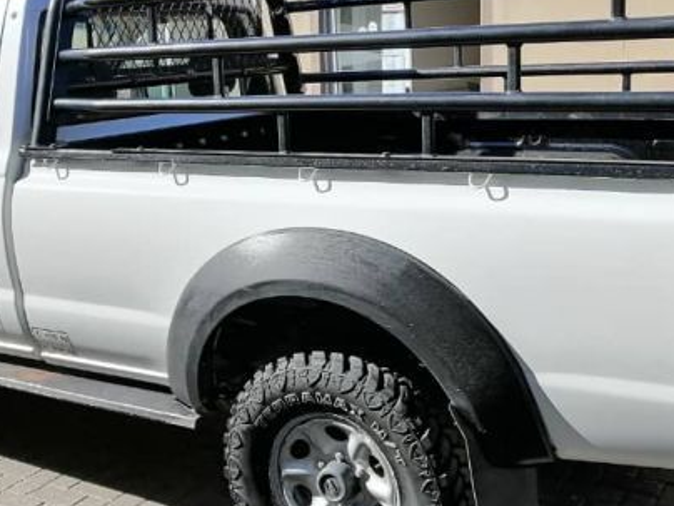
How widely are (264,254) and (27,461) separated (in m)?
1.88

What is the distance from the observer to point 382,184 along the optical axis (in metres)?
2.95

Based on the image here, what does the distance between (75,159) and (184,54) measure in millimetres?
541

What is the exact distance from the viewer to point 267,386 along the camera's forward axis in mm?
3165

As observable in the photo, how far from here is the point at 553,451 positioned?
288 cm

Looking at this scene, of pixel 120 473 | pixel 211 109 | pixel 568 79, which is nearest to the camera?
pixel 211 109

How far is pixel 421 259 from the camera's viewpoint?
2.87m

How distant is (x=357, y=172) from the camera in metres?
2.99

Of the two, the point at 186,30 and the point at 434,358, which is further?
the point at 186,30

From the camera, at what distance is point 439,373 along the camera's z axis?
2.82 meters

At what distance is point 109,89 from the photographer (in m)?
4.06

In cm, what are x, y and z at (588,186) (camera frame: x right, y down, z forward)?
(61, -16, 264)

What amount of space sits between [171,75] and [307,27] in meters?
5.48

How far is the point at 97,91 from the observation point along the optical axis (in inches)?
158

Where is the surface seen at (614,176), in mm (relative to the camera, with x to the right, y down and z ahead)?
(665, -184, 2599)

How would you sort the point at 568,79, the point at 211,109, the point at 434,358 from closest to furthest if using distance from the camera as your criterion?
1. the point at 434,358
2. the point at 211,109
3. the point at 568,79

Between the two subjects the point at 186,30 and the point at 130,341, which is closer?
the point at 130,341

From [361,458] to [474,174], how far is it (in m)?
0.91

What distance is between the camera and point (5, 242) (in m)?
3.74

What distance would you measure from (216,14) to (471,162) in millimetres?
2268

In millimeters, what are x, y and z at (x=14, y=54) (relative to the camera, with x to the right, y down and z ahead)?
(-1152, -708, 3761)

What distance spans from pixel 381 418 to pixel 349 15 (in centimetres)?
805

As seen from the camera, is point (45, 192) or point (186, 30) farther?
point (186, 30)
